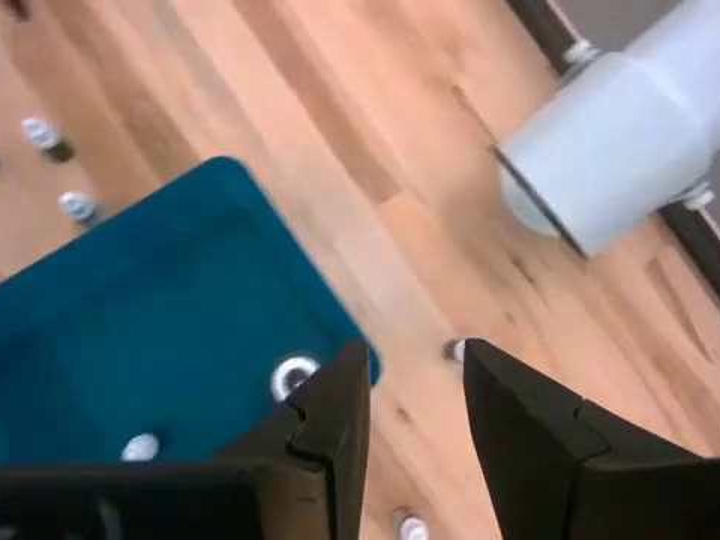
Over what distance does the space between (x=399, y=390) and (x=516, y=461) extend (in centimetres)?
30.9

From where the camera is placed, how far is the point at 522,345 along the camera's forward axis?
40.0cm

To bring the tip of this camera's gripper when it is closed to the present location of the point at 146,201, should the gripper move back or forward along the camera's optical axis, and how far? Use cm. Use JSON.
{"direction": "forward", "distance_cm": 20.6}

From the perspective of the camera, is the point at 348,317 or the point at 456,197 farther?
the point at 456,197

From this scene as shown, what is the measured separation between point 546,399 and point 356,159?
0.354 meters

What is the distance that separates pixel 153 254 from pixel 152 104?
0.404 feet

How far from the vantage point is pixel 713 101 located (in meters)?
0.270

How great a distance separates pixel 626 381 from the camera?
40.7 centimetres

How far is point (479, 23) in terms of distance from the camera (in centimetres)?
45.2

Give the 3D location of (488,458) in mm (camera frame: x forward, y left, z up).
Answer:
(89, -24, -35)

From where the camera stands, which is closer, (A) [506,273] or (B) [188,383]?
(B) [188,383]

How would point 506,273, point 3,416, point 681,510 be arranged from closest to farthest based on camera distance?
point 681,510
point 3,416
point 506,273

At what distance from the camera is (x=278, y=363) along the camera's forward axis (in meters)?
0.369

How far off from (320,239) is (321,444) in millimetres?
334

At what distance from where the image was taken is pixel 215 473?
3.6 centimetres

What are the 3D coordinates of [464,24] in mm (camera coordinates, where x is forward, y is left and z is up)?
(449, -96, 227)

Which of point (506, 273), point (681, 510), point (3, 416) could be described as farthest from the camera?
point (506, 273)

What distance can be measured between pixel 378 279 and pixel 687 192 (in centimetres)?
22.4

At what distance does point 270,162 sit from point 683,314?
38.4 centimetres

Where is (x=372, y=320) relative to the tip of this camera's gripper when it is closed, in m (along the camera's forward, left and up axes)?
(0.277, 0.003, -0.021)

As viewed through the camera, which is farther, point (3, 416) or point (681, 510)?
point (3, 416)

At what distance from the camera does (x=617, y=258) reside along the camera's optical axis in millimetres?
427

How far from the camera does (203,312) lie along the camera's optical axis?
368 millimetres

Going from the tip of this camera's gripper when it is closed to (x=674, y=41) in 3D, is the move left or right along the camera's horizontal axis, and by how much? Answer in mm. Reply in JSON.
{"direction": "right", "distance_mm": 174}

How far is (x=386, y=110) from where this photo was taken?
421 millimetres

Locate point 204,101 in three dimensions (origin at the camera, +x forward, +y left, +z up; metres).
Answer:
(0.399, 0.126, 0.137)

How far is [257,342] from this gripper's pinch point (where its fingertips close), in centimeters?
27.8
